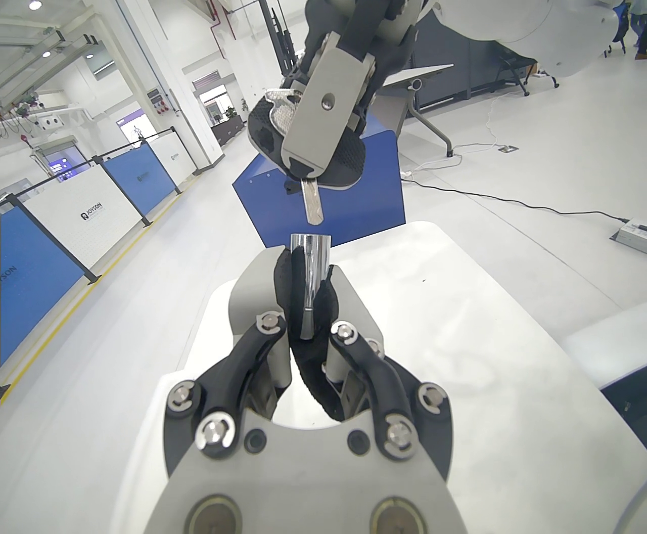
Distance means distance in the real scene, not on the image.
The spot at pixel (384, 103) and the spot at pixel (496, 284) sit about 2.4 m from each other.
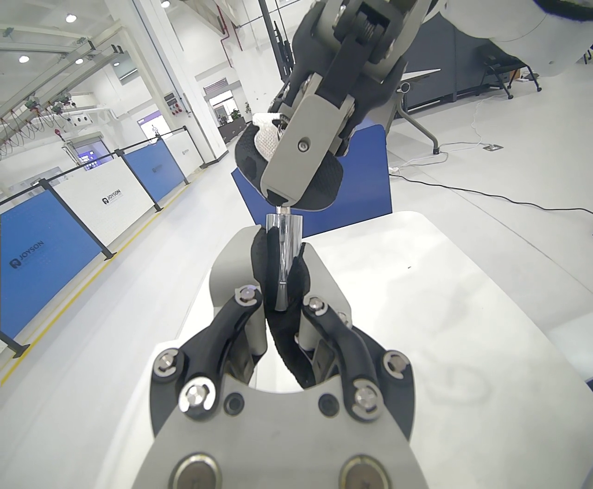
The spot at pixel (106, 172) and the key near (280, 209) sit about 4.3 m from each other.
